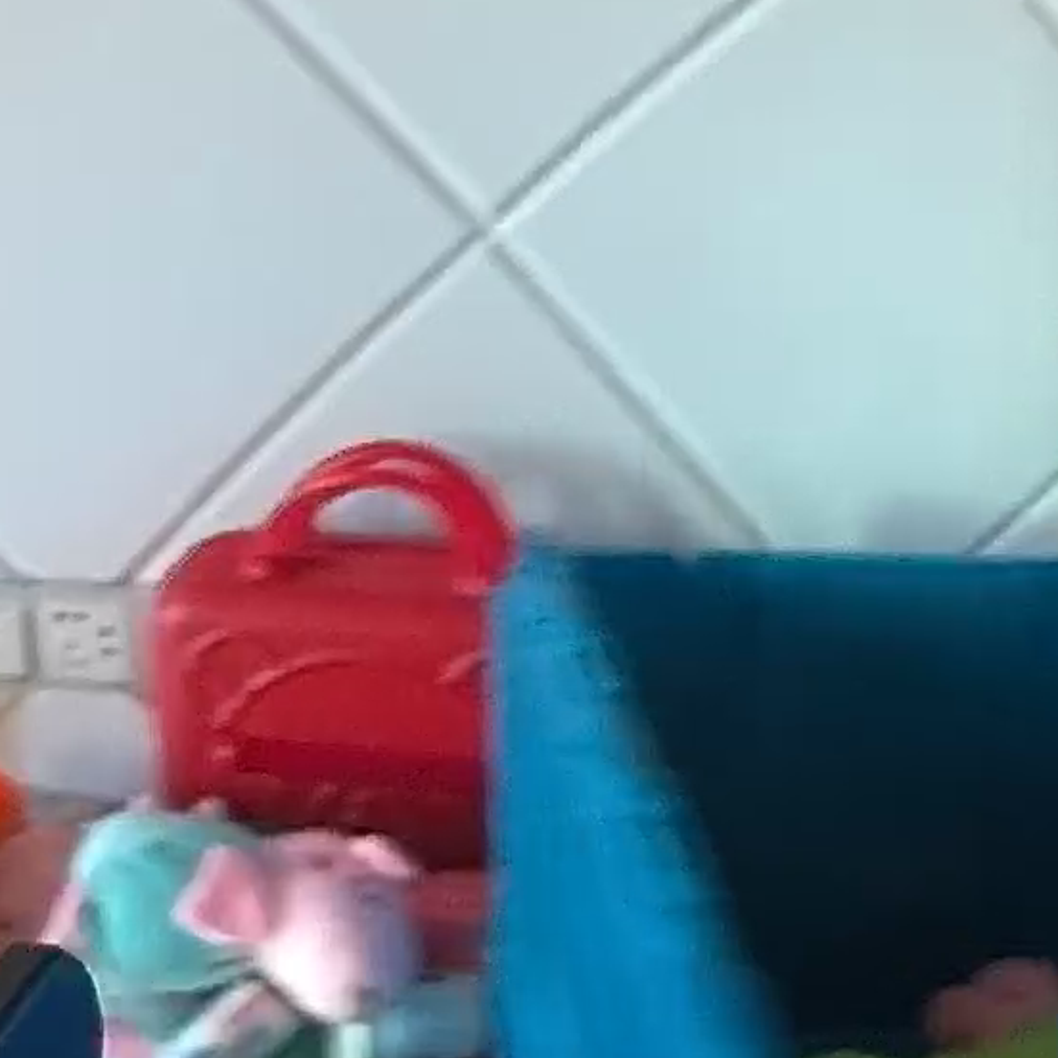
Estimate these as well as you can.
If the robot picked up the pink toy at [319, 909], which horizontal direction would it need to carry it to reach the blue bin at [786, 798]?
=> right
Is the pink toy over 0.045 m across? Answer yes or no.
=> yes
